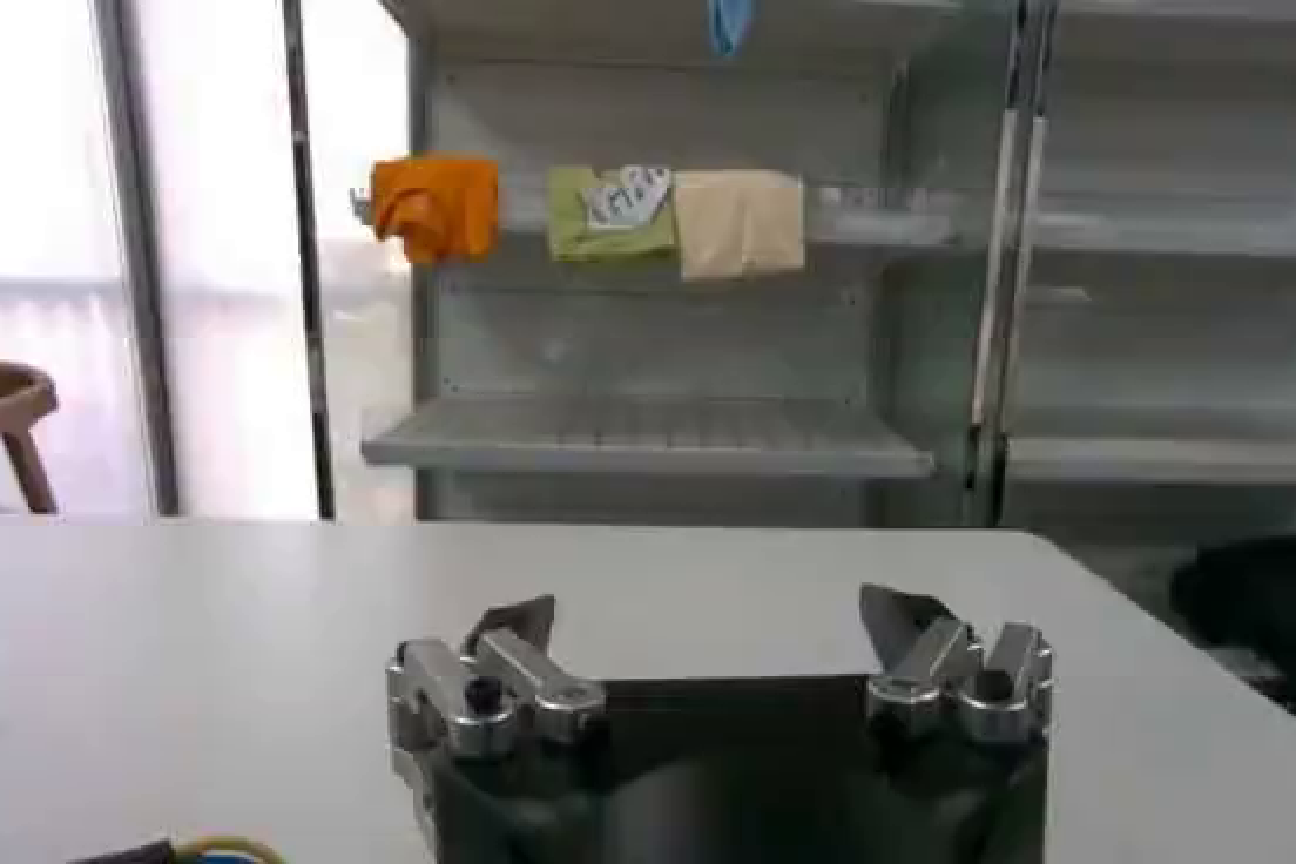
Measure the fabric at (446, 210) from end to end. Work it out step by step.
Actual size: about 18.3 cm
Edge pixels: (372, 210), (496, 210)
Size in pixels = 496 - 372 = 124 px
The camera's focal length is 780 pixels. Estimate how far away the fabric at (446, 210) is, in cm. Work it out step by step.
Distance = focal length * actual size / size in pixels = 780 * 18.3 / 124 = 115.1 cm
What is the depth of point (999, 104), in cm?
105.9
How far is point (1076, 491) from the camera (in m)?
1.636
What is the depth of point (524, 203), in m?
1.178
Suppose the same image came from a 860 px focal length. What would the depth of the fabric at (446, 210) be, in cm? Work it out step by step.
Distance = focal length * actual size / size in pixels = 860 * 18.3 / 124 = 126.9 cm
